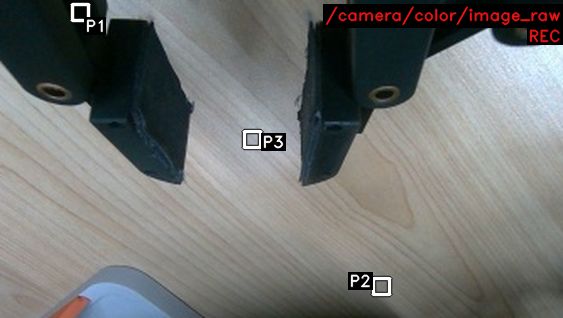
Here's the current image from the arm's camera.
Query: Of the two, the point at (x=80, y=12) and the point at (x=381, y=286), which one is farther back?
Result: It would be the point at (x=381, y=286).
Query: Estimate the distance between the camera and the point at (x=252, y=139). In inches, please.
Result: It's about 6.0 inches away.
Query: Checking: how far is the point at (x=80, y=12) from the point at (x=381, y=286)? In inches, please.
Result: Close to 6.8 inches.
